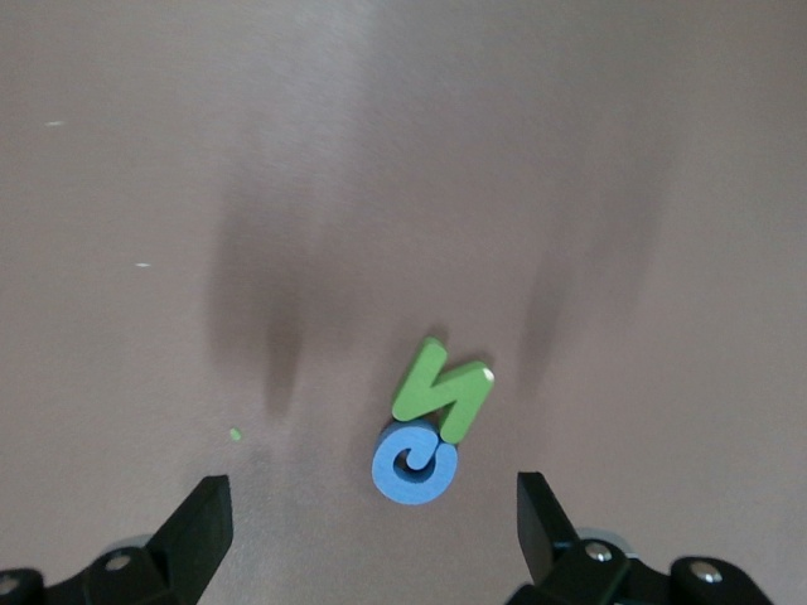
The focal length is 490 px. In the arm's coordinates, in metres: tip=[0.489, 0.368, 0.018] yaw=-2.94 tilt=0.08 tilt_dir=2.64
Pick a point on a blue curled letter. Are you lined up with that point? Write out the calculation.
Blue curled letter: pixel (433, 459)
Spot straight below the gripper: (374, 459)
Offset right in the picture: about 0.022 m
Offset up in the picture: about -0.002 m
Picture right, in the arm's axes = (cos(yaw), sin(yaw)) = (cos(-2.94), sin(-2.94)) = (-0.980, -0.200)
Picture up, in the arm's axes = (-sin(yaw), cos(yaw)) = (0.200, -0.980)
Move = offset right * picture right + offset up * picture up = 0.022 * (-0.980, -0.200) + (-0.002) * (0.200, -0.980) = (-0.022, -0.002) m
New position = tip + move = (0.489, 0.368) + (-0.022, -0.002) = (0.467, 0.366) m
Distance to move = sqrt((-0.022)^2 + (-0.002)^2) = 0.022 m
Lined up (within 0.02 m)? 0.022 >= 0.02, so no
